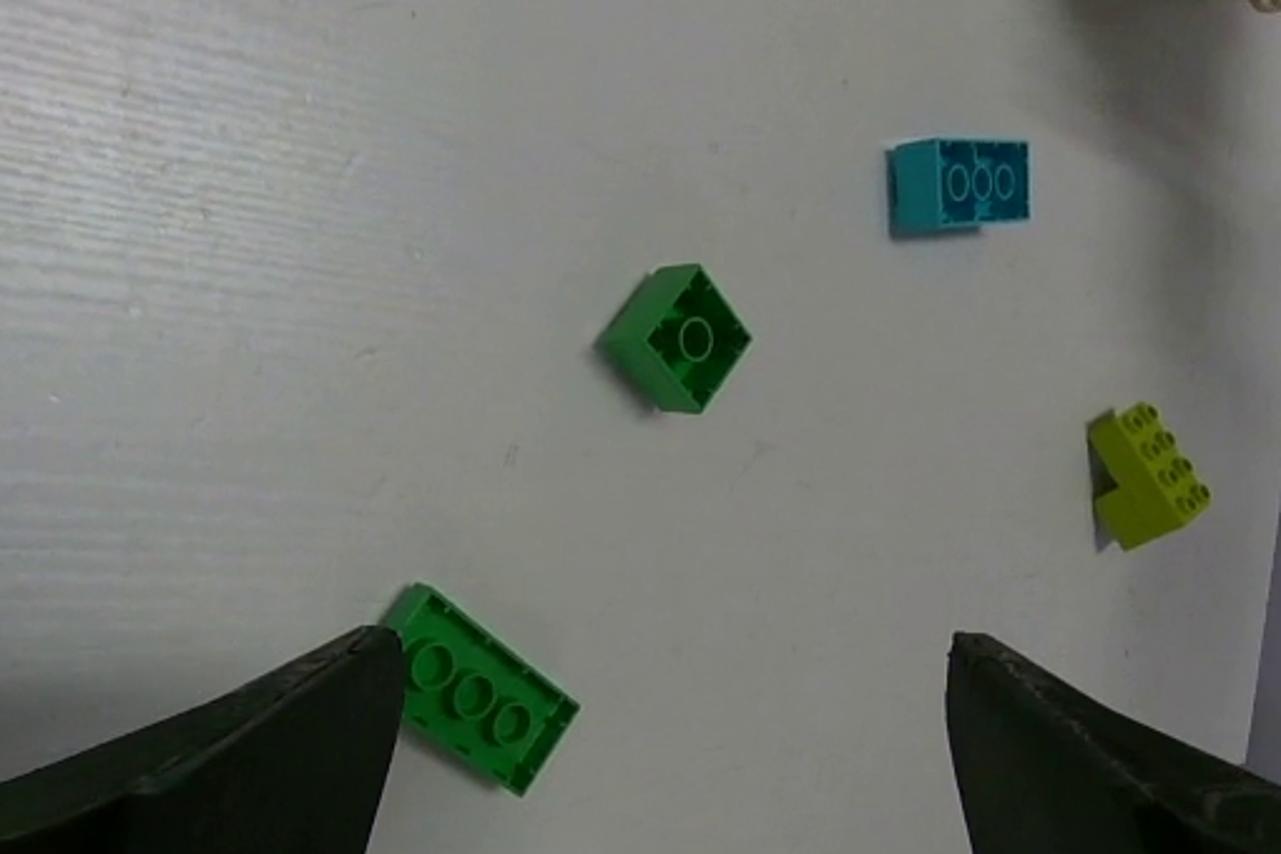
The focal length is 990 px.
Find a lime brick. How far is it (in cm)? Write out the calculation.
Position in the image: (1149, 473)
Opposite edges: (1104, 412), (1165, 534)
Size in pixels = sqrt((1165 - 1104)^2 + (534 - 412)^2) = 136 px
Actual size ≈ 6.9 cm
Depth = focal length * actual size / size in pixels = 990 * 6.9 / 136 = 50.2 cm
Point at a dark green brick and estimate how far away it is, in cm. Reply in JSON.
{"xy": [679, 340], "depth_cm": 29.0}
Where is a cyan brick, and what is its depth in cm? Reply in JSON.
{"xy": [963, 182], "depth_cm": 37.5}
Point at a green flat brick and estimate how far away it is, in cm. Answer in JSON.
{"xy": [478, 686], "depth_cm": 27.6}
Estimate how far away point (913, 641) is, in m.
0.426
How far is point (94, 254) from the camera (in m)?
0.207
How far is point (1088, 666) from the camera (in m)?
0.544
